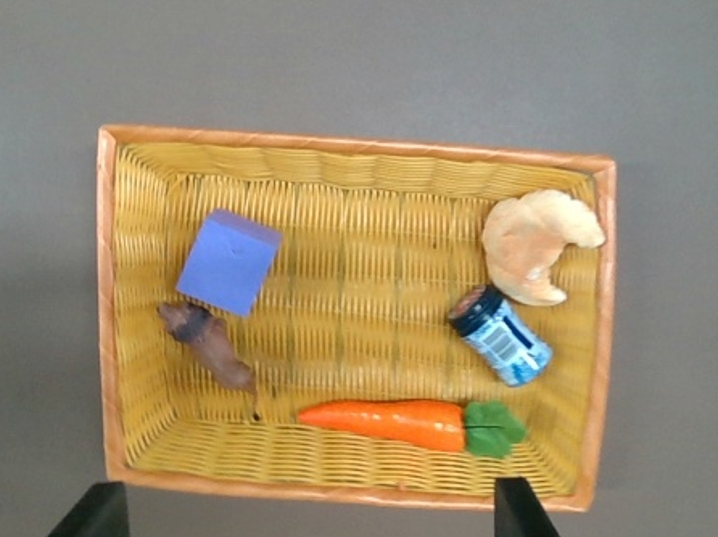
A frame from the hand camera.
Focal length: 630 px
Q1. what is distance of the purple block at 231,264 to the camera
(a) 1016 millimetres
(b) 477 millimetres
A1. b

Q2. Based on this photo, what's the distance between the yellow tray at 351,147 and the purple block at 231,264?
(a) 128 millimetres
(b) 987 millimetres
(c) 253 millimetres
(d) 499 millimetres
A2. a

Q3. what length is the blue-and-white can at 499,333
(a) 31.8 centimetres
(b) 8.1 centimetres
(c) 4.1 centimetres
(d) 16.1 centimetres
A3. b

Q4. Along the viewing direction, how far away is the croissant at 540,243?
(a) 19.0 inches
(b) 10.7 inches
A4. a

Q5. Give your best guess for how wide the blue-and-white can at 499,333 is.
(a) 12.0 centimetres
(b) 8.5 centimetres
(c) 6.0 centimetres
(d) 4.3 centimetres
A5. d

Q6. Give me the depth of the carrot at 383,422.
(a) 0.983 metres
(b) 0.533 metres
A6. b

